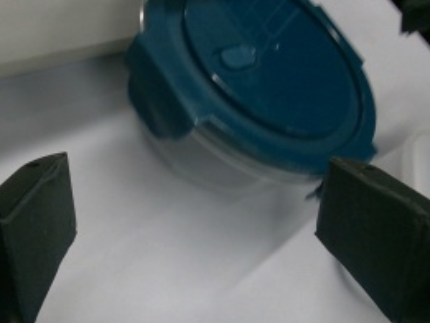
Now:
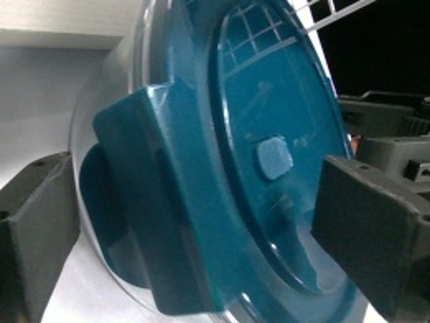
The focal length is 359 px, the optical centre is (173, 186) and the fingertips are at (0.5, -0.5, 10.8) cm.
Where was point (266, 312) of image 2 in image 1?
[243, 135]
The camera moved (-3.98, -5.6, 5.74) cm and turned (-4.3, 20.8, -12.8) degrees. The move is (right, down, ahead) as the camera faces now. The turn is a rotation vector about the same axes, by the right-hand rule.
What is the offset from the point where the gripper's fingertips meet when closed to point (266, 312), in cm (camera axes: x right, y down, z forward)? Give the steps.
Same point in image 1: (243, 135)
Lens distortion: small
Corrected for the turn = (243, 135) rotated by (4.3, -20.8, 12.8) degrees = (125, 110)
Disparity in y = 110 − 312 = -202 px
Pixels from centre = 110 − 186 = -76 px
Depth = (focal length × move down − pixels from centre × move ahead) / disparity = (359 × (-5.6) − (-76) × 5.74) / (-202) = (-2010.4 − (-436.24)) / (-202) = -1574.16 / (-202) = 7.8 cm
Right of the camera = (x − centre x) × depth / focal length = (266 − 173) × 7.8 / 359 = 2.0 cm
Down from the camera = (y − centre y) × depth / focal length = (312 − 186) × 7.8 / 359 = 2.7 cm
Offset = (right, down, depth) − fingertips = (2.0, 2.7, 7.8) − (0.5, -0.5, 10.8) = (1.5, 3.2, -3.0) cm
Between the fingers? no
